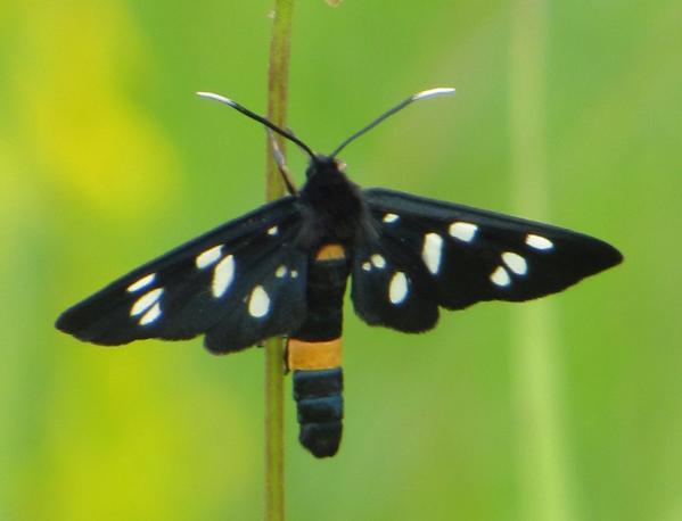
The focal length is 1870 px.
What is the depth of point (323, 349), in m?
0.12
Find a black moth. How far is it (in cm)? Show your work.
Position in the image: (317, 271)
Edges: (57, 321), (613, 248)
Span in pixels = √((613 − 57)² + (321 − 248)²) = 561 px
Actual span ≈ 3.7 cm
Depth = focal length × actual span ÷ span in pixels = 1870 × 3.7 ÷ 561 = 12.3 cm
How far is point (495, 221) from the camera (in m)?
0.12
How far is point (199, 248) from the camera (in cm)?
11.9
